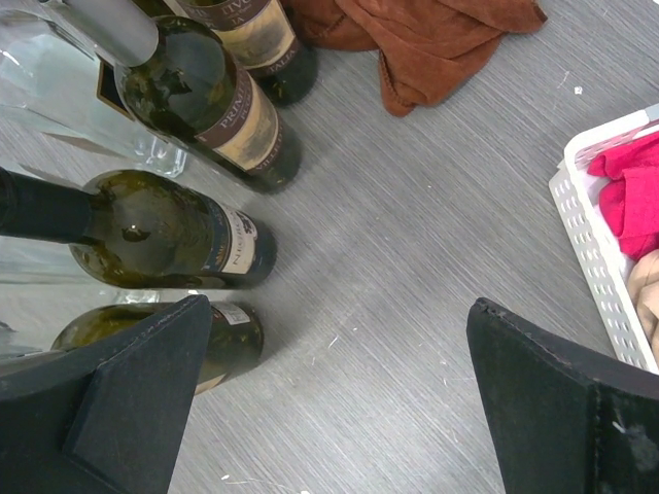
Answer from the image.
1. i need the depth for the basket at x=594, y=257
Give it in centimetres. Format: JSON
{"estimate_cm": 34.8}
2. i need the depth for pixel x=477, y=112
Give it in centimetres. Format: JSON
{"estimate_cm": 42.2}
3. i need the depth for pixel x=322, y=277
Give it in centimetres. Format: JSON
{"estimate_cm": 43.6}
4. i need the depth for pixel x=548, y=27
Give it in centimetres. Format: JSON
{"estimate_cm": 41.5}
